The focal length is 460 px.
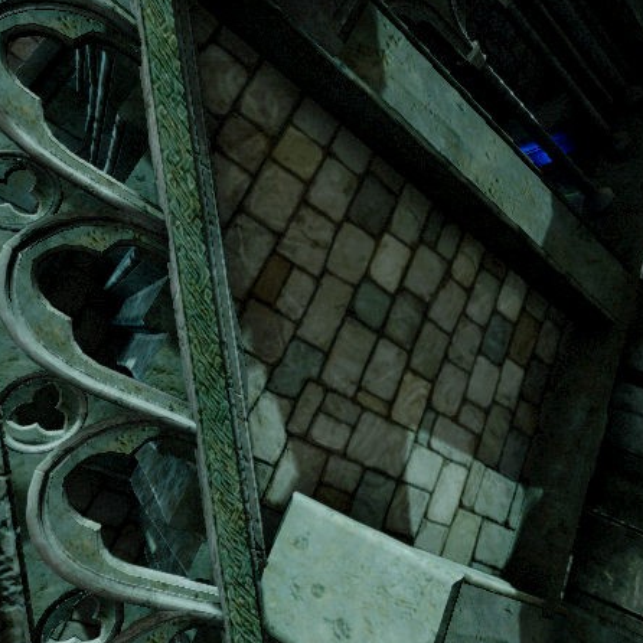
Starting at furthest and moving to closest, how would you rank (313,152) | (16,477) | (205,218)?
(313,152)
(205,218)
(16,477)

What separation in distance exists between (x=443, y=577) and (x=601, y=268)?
3127mm

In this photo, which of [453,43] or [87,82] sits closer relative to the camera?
[453,43]

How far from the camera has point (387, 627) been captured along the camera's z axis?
260 centimetres

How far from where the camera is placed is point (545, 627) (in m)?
3.61

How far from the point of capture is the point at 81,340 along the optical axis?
15.8 ft

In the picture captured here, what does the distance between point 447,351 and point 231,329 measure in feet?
6.01

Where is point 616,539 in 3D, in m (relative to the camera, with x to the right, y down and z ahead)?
(2.54, 1.87, 3.81)

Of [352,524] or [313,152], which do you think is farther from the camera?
[313,152]

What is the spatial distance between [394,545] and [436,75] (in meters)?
3.15

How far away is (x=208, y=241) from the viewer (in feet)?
9.02

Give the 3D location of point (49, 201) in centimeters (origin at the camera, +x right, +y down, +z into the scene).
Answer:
(-137, -62, 246)

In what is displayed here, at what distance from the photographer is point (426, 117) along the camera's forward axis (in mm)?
3153

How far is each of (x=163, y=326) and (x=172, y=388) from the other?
14.5 inches

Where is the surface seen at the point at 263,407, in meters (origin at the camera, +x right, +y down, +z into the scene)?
(-0.36, 0.55, 3.03)

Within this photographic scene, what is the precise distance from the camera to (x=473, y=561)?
12.6ft

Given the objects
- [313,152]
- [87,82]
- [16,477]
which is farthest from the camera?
[87,82]

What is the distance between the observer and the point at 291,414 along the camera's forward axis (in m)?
3.12

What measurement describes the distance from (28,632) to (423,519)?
8.25ft

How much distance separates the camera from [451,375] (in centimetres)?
378

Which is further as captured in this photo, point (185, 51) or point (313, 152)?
point (313, 152)

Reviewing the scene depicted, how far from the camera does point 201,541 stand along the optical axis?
2898 mm

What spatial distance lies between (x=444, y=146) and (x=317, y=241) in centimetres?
115
